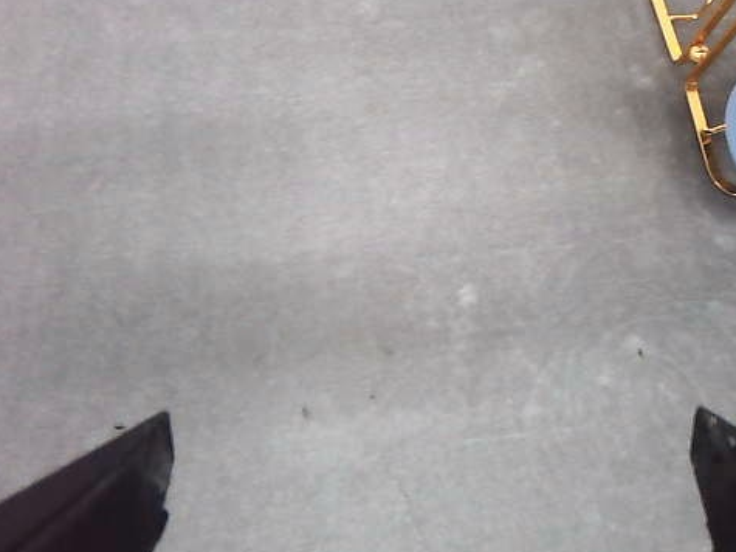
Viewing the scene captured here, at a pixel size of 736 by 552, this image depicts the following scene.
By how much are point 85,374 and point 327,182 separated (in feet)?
0.425

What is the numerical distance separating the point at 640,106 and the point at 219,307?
0.223 meters

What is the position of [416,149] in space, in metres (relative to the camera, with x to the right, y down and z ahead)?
(0.023, -0.060, 0.332)

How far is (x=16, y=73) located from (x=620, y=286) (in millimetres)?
295

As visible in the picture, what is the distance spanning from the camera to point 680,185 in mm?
326

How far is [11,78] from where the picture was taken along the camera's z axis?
342 mm

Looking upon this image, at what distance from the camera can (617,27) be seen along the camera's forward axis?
0.352m

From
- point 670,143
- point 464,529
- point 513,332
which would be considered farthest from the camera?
point 670,143

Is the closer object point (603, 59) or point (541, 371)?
point (541, 371)

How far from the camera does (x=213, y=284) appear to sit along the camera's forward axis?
1.026ft

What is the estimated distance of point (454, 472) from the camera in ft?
0.951

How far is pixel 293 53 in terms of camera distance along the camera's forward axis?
34.7 centimetres

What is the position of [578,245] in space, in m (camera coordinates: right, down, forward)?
(0.097, -0.014, 0.318)

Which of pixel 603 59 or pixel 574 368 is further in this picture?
pixel 603 59

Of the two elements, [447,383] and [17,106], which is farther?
[17,106]

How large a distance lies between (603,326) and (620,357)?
15 millimetres

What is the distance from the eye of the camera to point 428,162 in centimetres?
33.0

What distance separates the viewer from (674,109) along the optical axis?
33.8 centimetres

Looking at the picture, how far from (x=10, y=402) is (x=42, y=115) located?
0.129 metres

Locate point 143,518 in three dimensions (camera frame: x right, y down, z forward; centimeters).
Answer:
(-3.0, 3.3, 10.0)

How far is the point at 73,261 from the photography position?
1.036 feet

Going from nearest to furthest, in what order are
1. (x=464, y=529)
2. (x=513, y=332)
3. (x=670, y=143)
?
(x=464, y=529) → (x=513, y=332) → (x=670, y=143)

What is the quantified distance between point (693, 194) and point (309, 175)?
183 millimetres
